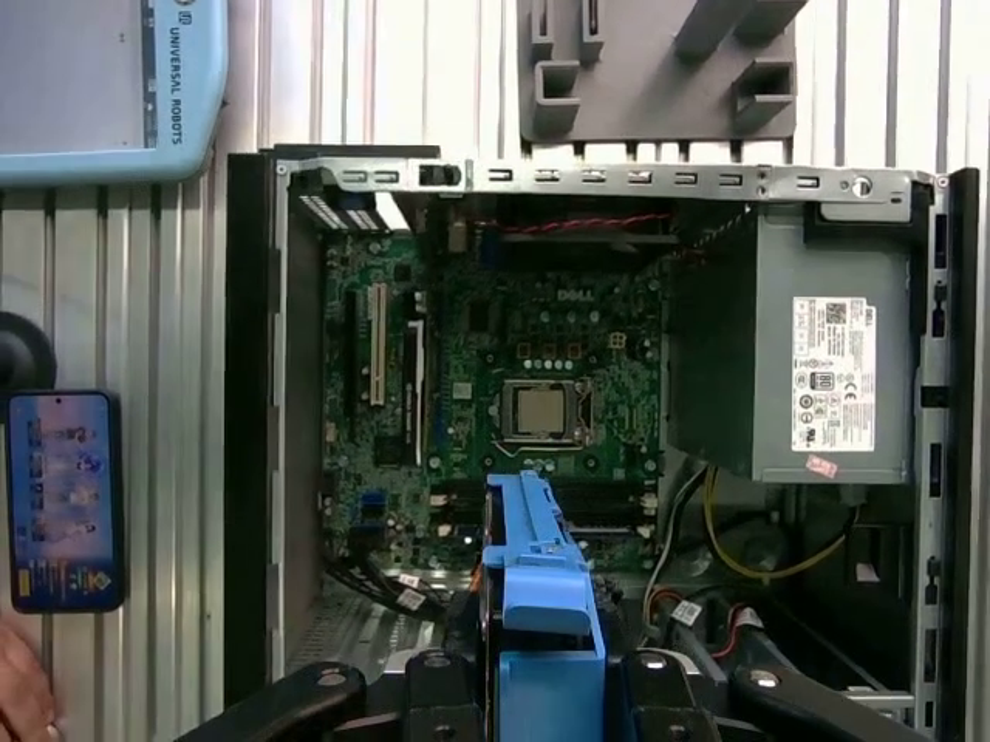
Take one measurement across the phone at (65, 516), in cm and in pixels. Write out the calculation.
Physical size: about 16.5 cm
Opposite edges: (62, 391), (69, 612)
Size in pixels = sqrt((69 - 62)^2 + (612 - 391)^2) = 221 px
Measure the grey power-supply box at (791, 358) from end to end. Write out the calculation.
Physical size: about 13.8 cm
Opposite edges: (790, 481), (794, 206)
Size in pixels = sqrt((794 - 790)^2 + (481 - 206)^2) = 275 px
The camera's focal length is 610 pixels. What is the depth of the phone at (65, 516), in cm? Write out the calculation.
Distance = focal length * physical size / size in pixels = 610 * 16.5 / 221 = 45.5 cm
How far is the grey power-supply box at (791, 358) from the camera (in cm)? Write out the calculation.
Distance = focal length * physical size / size in pixels = 610 * 13.8 / 275 = 30.6 cm
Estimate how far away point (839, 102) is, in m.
0.461
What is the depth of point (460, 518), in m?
0.434
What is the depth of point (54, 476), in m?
0.447
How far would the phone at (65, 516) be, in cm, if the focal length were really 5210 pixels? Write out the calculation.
Distance = focal length * physical size / size in pixels = 5210 * 16.5 / 221 = 389.0 cm
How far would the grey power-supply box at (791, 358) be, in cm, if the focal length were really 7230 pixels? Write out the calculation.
Distance = focal length * physical size / size in pixels = 7230 * 13.8 / 275 = 362.8 cm
